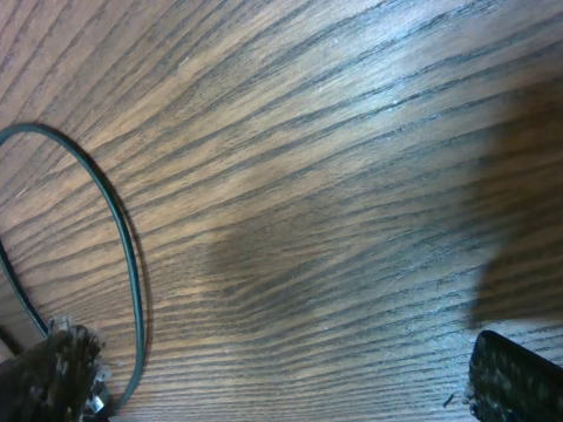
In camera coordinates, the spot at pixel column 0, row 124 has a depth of 17cm.
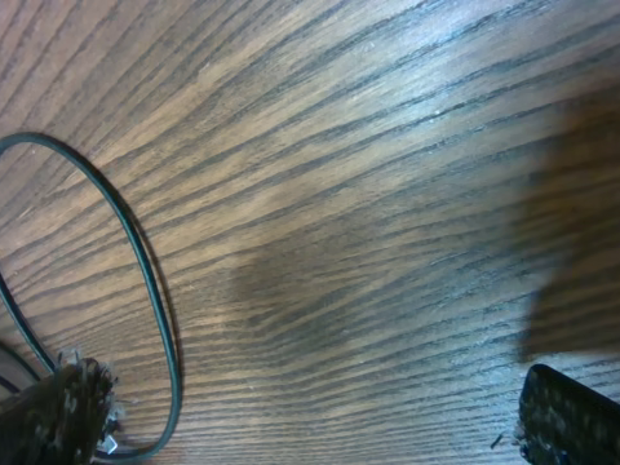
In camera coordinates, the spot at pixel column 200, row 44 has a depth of 12cm.
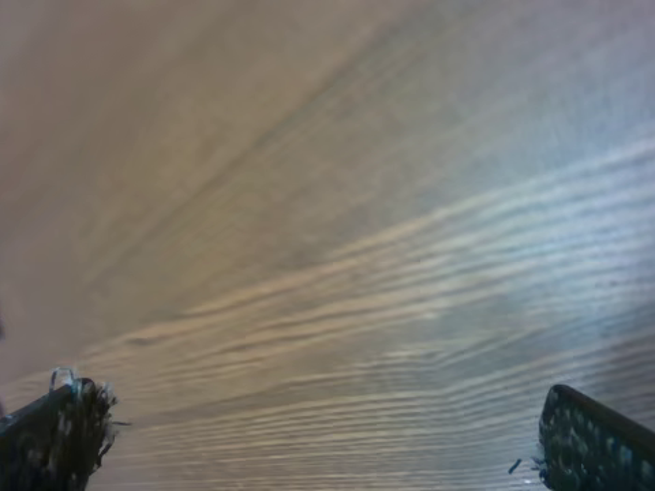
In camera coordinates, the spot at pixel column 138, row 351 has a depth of 39cm.
